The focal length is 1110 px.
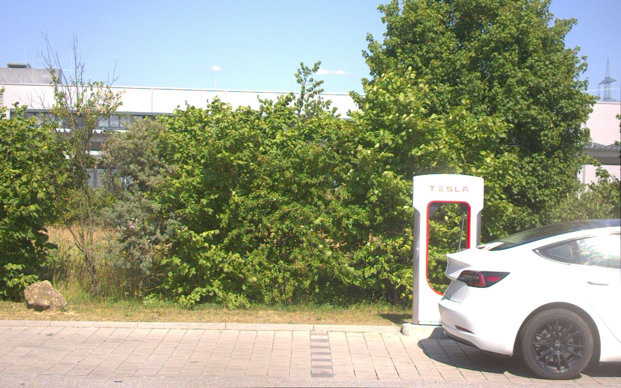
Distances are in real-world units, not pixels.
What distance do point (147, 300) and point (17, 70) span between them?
68.3 metres

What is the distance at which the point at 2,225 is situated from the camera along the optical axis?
14600mm

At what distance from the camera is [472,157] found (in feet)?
51.0

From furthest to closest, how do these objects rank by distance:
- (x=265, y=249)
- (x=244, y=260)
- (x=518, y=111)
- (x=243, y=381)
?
(x=518, y=111)
(x=265, y=249)
(x=244, y=260)
(x=243, y=381)

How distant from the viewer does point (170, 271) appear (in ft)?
50.8

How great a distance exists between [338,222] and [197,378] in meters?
5.08

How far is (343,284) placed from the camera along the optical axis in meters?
17.0

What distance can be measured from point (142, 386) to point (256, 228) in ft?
17.5

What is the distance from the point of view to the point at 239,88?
7570 centimetres

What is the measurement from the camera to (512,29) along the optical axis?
16.9 m

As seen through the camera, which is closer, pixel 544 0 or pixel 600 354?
pixel 600 354

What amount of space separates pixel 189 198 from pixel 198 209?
214mm

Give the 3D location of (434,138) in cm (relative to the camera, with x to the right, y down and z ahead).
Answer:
(168, -68, 1471)

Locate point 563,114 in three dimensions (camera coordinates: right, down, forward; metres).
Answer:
(3.92, -1.15, 17.03)

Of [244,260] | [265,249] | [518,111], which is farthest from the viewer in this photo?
[518,111]

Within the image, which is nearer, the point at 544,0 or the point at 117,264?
the point at 117,264

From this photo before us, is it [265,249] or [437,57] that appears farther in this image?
[437,57]

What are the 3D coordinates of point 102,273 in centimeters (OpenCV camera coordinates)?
(-286, 115, 1540)

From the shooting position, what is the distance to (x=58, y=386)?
29.8 feet

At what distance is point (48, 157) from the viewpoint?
49.9ft

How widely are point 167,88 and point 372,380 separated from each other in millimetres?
66844

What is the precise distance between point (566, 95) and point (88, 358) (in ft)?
30.0

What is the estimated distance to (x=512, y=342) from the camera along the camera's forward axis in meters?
10.1
